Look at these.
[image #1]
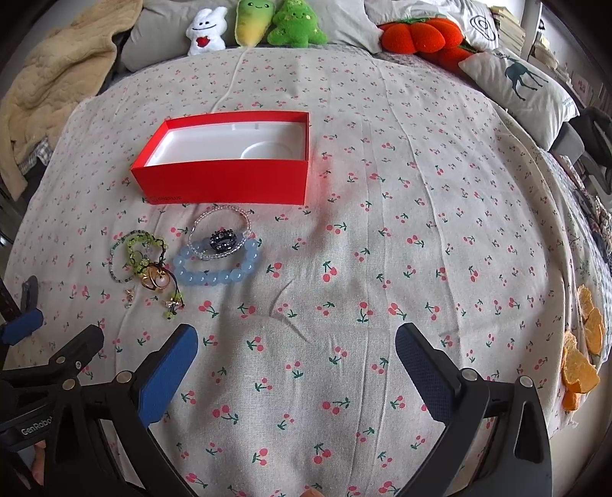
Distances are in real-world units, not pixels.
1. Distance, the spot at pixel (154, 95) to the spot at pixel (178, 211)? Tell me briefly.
37.0 cm or so.
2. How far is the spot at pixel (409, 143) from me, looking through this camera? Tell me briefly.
Roughly 27.8 cm from the viewpoint.
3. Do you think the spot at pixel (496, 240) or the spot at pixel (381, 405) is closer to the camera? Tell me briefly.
The closer one is the spot at pixel (381, 405).
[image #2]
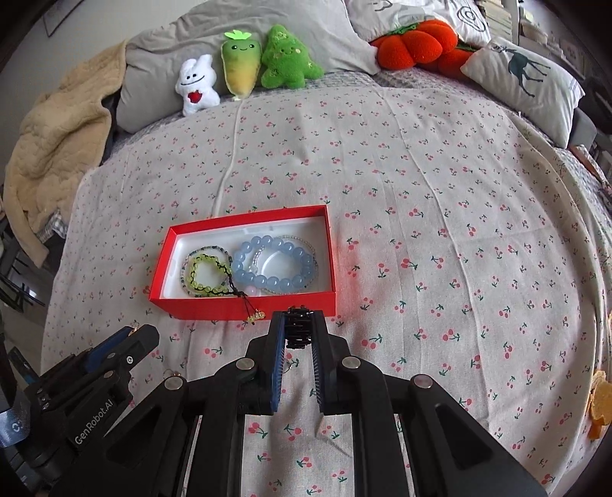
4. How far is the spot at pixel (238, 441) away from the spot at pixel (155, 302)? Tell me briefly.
Just about 19.8 cm.
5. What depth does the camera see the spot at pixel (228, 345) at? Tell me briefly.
21.9 cm, roughly.
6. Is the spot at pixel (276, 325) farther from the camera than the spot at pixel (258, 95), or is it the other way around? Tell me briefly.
The spot at pixel (258, 95) lies farther out.
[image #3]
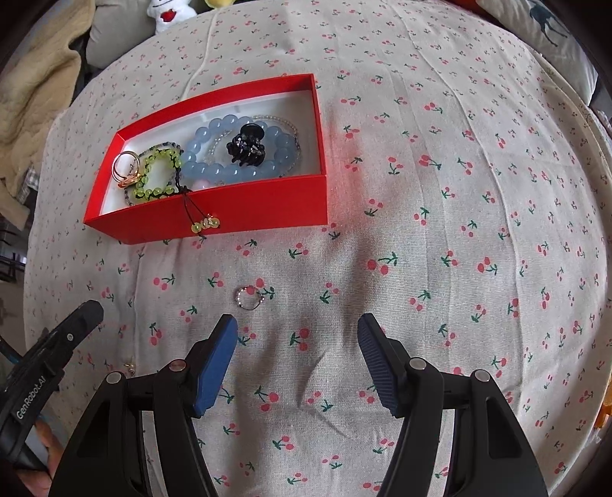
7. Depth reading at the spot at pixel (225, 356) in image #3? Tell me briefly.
That's 9.4 cm.
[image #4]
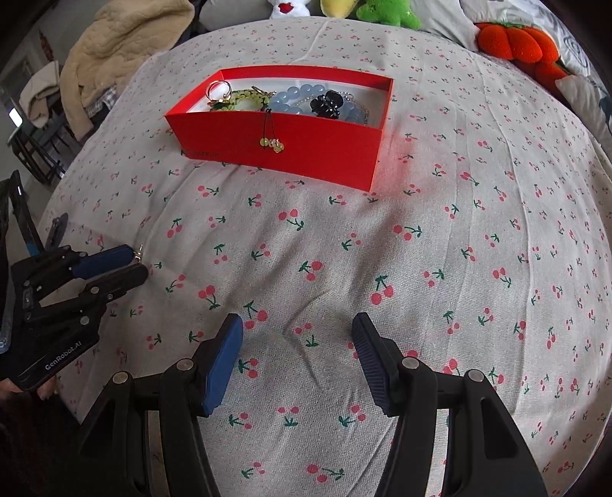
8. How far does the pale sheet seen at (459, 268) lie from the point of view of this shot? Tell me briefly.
Its depth is about 12.3 cm.
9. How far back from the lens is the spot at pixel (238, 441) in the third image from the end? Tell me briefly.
It's about 4.5 cm away.
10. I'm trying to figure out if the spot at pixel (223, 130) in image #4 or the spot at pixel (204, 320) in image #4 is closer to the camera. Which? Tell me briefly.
It's the spot at pixel (204, 320) in image #4.
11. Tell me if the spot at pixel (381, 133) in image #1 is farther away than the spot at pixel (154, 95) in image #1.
No
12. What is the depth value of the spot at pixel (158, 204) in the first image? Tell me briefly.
I'd say 22.8 cm.
